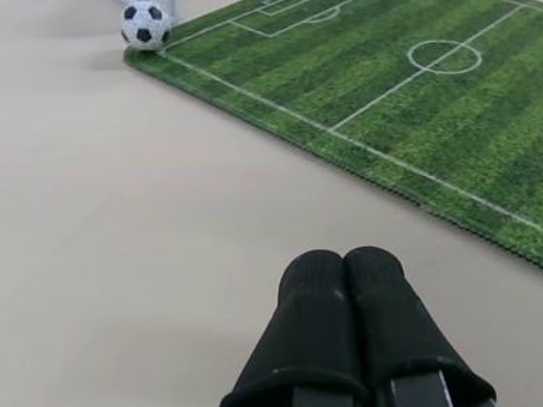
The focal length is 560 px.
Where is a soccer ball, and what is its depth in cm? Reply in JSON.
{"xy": [147, 28], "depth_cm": 25.5}
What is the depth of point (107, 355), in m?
0.14
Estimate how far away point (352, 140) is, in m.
0.21
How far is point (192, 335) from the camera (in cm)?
14.3
